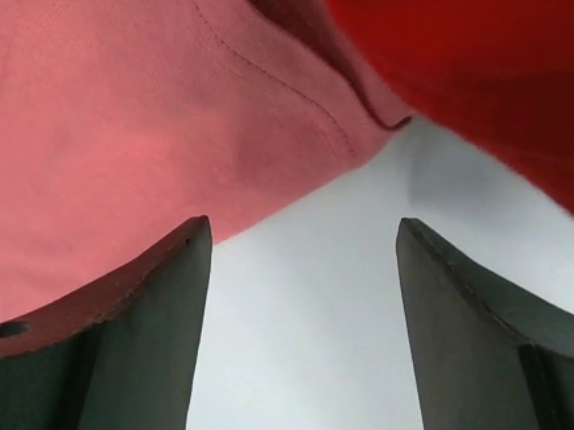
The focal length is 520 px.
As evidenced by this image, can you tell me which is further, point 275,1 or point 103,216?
point 103,216

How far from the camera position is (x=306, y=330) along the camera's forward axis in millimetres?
216

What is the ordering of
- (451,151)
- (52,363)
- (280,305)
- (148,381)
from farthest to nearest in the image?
1. (280,305)
2. (451,151)
3. (148,381)
4. (52,363)

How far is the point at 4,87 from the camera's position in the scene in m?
0.229

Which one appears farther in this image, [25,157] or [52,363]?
[25,157]

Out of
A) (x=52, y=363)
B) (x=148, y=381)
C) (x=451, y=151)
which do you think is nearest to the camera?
(x=52, y=363)

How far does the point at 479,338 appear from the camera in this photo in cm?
8.8

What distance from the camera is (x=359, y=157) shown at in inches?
6.70

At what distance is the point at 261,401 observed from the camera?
0.820ft

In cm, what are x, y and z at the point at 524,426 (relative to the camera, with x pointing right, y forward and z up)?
(3.5, 7.2, -3.1)

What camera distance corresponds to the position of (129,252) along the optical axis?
0.241 metres

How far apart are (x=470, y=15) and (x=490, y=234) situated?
7.0 centimetres

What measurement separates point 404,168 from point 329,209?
0.033 meters

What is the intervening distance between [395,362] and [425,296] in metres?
0.090

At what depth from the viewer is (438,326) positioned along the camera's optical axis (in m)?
0.113

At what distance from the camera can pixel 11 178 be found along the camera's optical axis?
0.838ft

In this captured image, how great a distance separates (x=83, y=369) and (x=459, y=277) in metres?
0.074

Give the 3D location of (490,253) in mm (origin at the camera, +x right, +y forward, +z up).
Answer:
(68, 168, -14)

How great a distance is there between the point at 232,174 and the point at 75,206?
0.313 ft

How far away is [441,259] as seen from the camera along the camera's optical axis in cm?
11.6

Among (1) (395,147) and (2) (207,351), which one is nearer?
(1) (395,147)

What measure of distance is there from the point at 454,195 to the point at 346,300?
0.063 metres

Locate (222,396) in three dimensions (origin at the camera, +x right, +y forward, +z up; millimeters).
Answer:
(-34, 260, -96)
